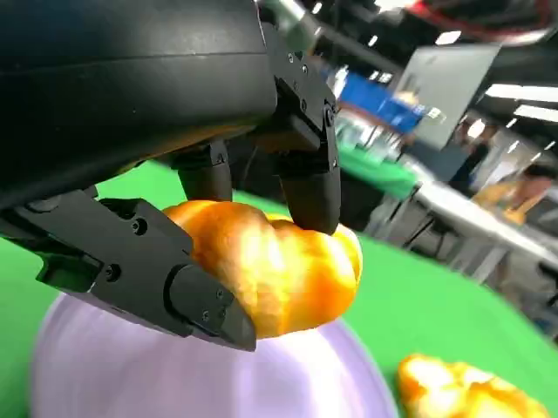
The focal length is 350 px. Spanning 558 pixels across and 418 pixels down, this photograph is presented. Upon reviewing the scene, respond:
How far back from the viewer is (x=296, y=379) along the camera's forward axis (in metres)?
0.219

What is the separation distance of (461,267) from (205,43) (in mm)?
1285

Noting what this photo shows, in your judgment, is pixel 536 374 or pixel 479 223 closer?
pixel 536 374

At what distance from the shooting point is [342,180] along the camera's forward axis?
90.6cm

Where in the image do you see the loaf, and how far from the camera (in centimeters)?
(271, 266), 12.8 centimeters

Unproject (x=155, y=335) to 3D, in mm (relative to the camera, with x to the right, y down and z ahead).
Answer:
(-77, 76, 204)

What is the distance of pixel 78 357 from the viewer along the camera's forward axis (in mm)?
162

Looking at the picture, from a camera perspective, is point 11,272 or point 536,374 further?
point 536,374

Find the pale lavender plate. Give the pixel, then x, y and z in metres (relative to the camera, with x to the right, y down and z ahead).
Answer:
(157, 375), at (-0.067, 0.089, 0.182)

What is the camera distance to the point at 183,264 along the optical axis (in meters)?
0.097

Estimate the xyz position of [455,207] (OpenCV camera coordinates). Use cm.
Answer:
(54.4, -0.8, 108.3)

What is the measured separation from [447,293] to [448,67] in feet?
3.559

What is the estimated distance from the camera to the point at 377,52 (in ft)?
16.997

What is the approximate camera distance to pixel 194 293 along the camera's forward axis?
0.099m

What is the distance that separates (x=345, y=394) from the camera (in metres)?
0.223

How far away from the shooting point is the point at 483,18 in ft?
15.985

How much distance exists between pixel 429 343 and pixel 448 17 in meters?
5.975

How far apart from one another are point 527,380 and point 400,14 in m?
5.731

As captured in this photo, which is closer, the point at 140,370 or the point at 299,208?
the point at 299,208
